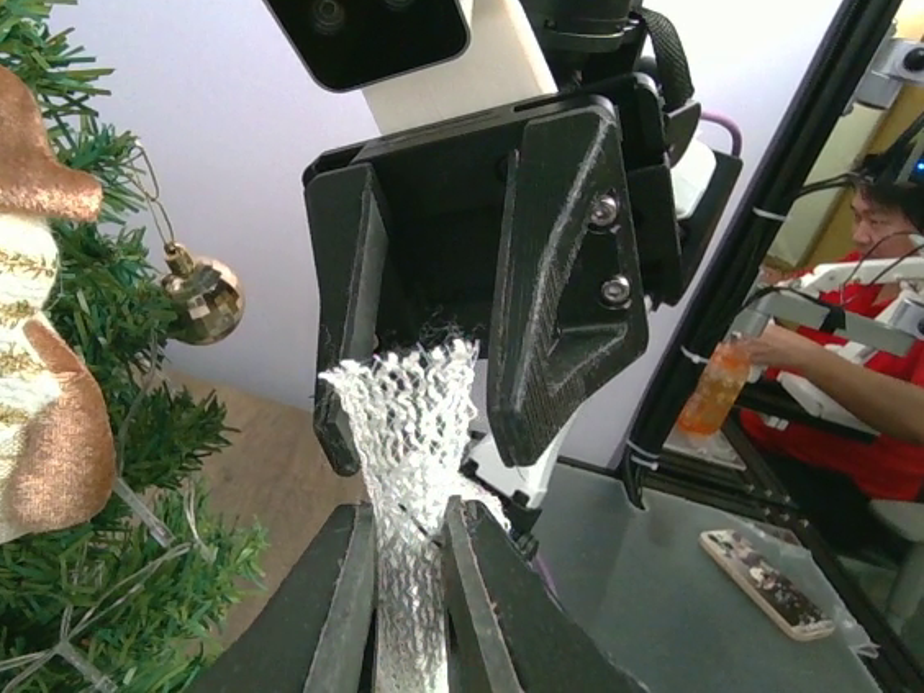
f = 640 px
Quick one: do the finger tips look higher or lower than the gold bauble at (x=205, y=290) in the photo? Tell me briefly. The finger tips are lower in the photo.
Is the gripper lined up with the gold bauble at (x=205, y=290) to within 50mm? nope
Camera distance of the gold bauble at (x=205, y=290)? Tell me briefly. The gold bauble at (x=205, y=290) sits about 268mm away.
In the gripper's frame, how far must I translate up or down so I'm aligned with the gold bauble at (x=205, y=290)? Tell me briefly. Move the gripper 36mm down.
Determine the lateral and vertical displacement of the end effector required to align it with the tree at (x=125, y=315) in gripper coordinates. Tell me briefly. Move 97mm left and 24mm down.
